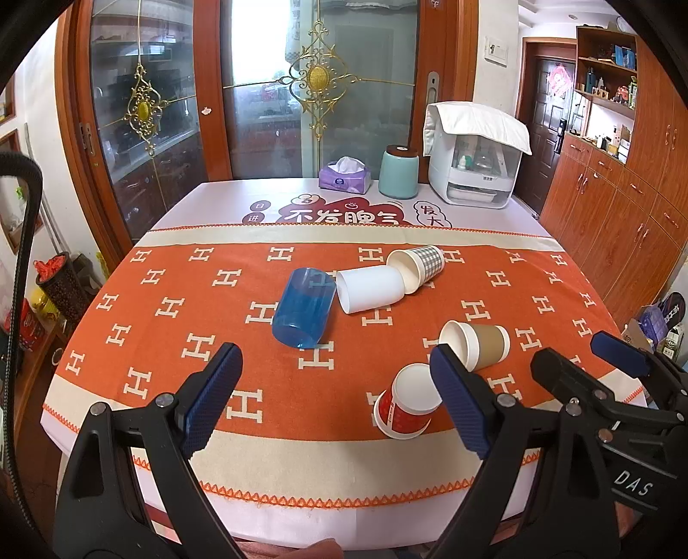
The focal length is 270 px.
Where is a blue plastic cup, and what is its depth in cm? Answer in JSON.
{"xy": [299, 319], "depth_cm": 33.4}
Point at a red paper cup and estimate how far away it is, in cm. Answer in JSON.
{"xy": [402, 410], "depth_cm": 22.5}
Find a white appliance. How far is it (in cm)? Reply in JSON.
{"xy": [474, 144], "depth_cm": 61.6}
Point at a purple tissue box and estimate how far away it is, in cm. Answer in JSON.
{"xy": [357, 183], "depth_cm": 72.3}
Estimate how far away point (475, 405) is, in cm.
7.0
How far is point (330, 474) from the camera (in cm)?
22.6
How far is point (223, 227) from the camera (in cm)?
59.8
